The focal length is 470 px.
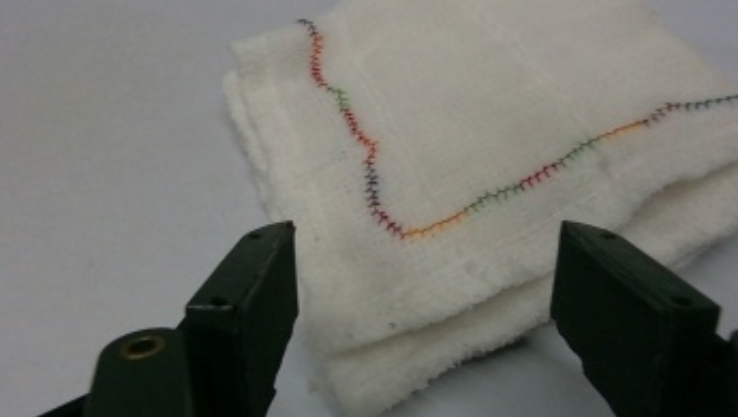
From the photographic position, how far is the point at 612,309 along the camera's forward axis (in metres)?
0.07

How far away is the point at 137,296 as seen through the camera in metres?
0.14

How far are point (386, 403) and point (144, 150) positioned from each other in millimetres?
132

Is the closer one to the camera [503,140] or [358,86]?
[503,140]

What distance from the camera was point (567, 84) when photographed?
0.14 m

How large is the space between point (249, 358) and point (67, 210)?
0.14m

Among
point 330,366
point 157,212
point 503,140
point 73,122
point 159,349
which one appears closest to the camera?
point 159,349

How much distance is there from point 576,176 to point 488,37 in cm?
6.1

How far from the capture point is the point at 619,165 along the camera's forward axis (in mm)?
124

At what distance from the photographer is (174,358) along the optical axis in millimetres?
62

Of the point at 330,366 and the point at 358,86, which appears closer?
the point at 330,366

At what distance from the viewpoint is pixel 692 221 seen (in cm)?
11.9

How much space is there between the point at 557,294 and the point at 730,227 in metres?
0.06

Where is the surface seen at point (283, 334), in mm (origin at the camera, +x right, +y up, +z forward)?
(-16, -23, 86)

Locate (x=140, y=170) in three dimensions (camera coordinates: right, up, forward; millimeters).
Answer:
(-84, 14, 174)

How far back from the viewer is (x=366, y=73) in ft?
0.54

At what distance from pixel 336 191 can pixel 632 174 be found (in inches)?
3.22

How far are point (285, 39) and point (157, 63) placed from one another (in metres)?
0.07

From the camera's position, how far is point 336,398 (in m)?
0.12

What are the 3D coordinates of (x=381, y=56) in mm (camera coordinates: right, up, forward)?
(5, 53, 165)

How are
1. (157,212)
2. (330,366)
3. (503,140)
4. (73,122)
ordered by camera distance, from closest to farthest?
(330,366) < (503,140) < (157,212) < (73,122)

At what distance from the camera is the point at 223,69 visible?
0.20 metres

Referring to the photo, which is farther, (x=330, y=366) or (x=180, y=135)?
(x=180, y=135)
